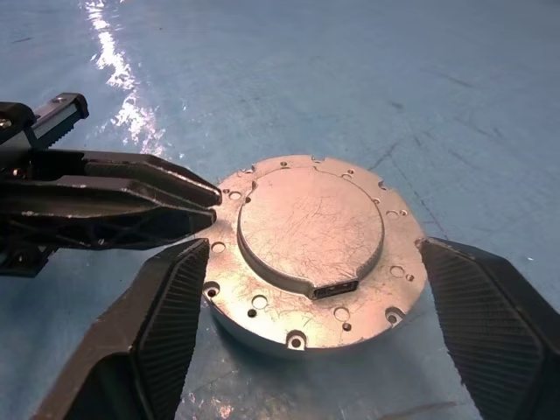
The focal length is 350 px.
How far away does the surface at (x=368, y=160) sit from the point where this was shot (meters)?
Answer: Close to 0.227 meters.
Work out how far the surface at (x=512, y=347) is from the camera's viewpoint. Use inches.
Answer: That's 2.5 inches.
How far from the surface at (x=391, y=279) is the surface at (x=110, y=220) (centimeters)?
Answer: approx 10.1 centimeters
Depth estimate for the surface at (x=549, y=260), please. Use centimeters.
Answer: It's about 17.5 centimeters away.
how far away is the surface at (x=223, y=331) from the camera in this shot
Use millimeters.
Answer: About 159 millimeters.
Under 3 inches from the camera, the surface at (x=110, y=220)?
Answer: no
